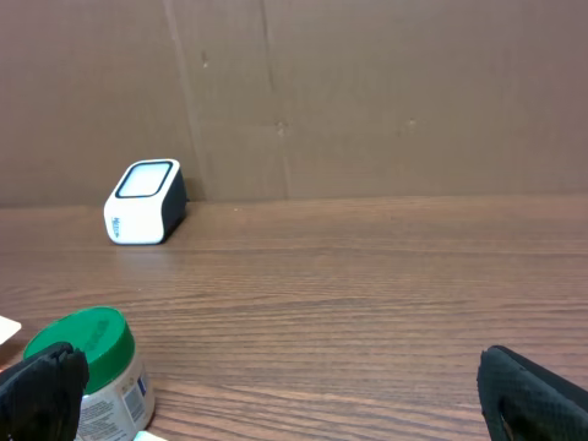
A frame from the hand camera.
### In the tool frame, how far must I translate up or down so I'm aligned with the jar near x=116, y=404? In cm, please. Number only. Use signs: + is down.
15.1

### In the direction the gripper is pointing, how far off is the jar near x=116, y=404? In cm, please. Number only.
11.5

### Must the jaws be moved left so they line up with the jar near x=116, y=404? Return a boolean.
True

